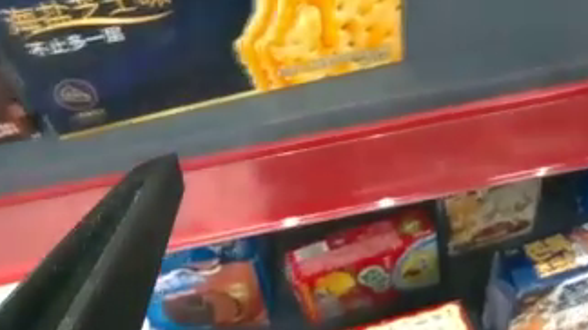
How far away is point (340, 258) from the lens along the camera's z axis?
57.7cm

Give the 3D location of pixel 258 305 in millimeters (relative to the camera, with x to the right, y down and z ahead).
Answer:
(-35, 148, 621)

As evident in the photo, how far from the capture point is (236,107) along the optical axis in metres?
0.265

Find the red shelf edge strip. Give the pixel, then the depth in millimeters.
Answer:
(327, 153), 251 millimeters

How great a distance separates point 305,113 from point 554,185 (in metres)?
0.514

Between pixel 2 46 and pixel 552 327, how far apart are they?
475mm

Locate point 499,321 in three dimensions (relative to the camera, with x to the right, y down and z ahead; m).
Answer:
(0.186, 0.141, 0.507)

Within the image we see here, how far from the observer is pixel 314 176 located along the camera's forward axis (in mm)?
255

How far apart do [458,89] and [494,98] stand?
0.016 m

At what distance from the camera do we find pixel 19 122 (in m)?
0.267

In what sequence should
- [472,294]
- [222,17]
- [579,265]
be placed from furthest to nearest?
[472,294] > [579,265] > [222,17]

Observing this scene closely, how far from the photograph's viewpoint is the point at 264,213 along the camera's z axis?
260 millimetres

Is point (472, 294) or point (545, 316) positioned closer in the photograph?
point (545, 316)

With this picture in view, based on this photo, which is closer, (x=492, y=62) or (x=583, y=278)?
(x=492, y=62)

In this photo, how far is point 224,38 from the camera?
24.6 cm

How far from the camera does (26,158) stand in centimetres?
26.6

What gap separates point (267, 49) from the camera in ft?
0.830

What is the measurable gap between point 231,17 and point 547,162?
0.491ft
